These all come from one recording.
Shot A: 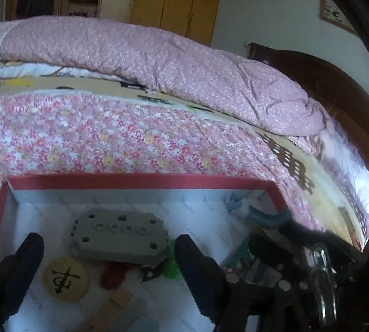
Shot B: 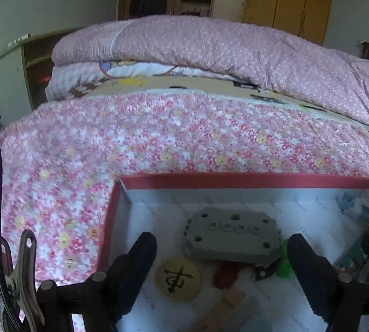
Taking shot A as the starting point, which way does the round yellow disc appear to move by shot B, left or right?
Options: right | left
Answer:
right
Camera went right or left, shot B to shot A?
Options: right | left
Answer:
right
